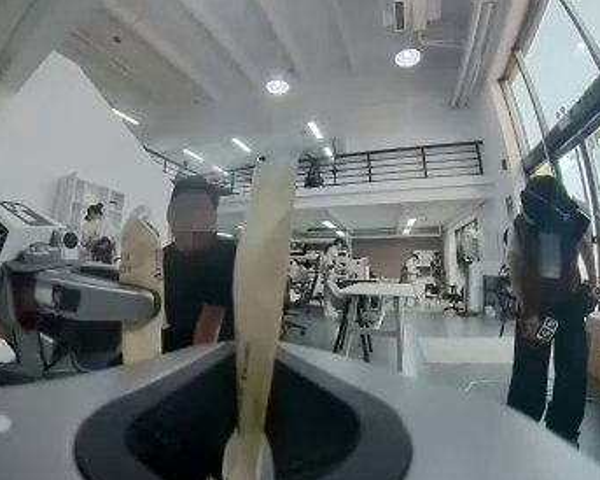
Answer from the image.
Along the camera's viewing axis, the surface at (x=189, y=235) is 89 cm out.
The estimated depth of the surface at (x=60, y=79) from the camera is 231 cm.
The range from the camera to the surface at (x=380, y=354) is 280 cm.
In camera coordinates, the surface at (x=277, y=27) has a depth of 435 cm.
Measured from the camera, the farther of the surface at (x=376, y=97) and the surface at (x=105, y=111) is the surface at (x=376, y=97).
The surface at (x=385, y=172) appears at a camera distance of 600 cm.
